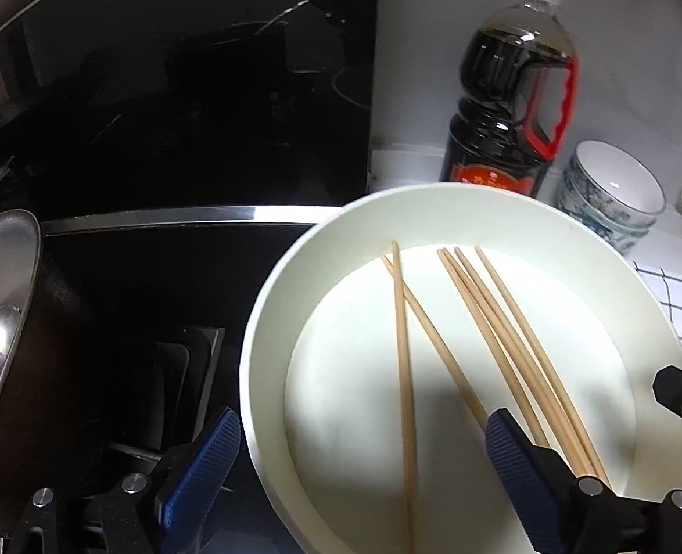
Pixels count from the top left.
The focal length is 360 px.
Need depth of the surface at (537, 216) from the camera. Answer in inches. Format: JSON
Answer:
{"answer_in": 10.0}
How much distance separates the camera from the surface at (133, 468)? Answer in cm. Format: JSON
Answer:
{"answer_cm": 15.7}
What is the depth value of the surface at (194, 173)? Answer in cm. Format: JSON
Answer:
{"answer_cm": 32.5}
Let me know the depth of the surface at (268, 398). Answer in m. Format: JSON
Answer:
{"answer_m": 0.182}
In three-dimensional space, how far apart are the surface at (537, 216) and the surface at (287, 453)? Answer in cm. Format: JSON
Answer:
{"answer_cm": 25.0}
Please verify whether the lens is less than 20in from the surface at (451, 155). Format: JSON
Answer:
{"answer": true}
